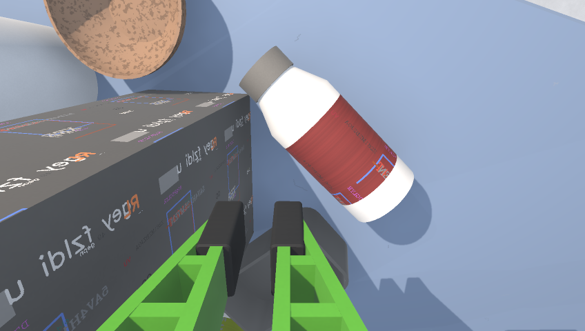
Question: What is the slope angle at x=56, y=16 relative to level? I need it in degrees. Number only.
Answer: 82

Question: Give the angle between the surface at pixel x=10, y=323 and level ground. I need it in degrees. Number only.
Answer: 90

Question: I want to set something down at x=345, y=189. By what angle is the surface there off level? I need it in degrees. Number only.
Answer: 23

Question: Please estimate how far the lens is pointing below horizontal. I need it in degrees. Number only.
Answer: 67

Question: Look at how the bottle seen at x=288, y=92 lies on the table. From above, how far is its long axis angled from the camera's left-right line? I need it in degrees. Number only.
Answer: 45

